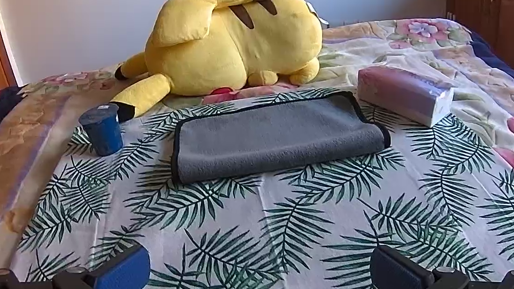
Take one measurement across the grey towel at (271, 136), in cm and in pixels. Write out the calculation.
Actual size ≈ 29.2 cm
Edge pixels: (173, 153), (367, 121)
Size in pixels = √((367 - 173)² + (153 - 121)²) = 197 px
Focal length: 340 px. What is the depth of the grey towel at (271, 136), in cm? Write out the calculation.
Depth = focal length · actual size / size in pixels = 340 · 29.2 / 197 = 50.4 cm
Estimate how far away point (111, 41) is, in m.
1.569
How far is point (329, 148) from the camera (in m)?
0.445
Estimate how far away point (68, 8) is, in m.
1.415
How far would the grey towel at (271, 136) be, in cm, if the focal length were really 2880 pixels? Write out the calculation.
Depth = focal length · actual size / size in pixels = 2880 · 29.2 / 197 = 426.9 cm
